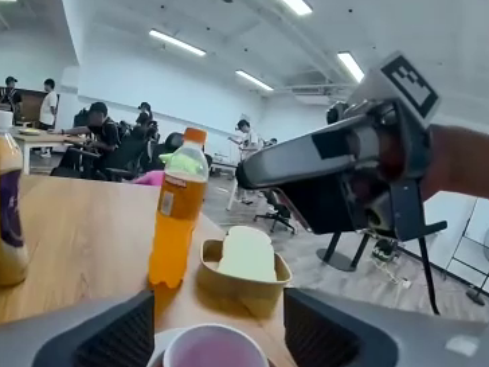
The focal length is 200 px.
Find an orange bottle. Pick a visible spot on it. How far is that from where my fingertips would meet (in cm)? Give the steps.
Where the fingertips would meet: pixel (240, 289), depth ≈ 11.0 cm
Orange bottle: pixel (186, 168), depth ≈ 26.4 cm
Ahead = object depth - fingertip depth = 26.4 - 11.0 = 15.4 cm
Right of the fingertips ≈ -6.2 cm
Down from the fingertips ≈ -9.0 cm
Straight-line distance = √(ahead² + right² + down²) = √(15.4² + (-6.2)² + (-9.0)²) = 18.9 cm
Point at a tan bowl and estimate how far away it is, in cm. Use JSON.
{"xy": [219, 284], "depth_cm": 31.3}
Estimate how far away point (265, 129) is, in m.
6.305
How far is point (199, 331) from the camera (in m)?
0.146
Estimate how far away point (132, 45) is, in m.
4.237
